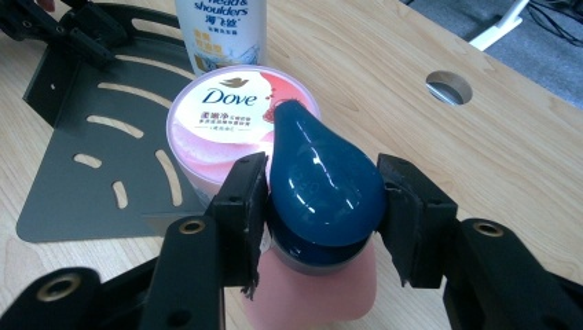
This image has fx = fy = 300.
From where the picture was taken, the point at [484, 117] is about 29.8 cm away.
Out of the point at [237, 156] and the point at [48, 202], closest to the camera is the point at [237, 156].
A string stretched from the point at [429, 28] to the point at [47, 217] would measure 43.4 cm.
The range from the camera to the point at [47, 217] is 21.8 cm.
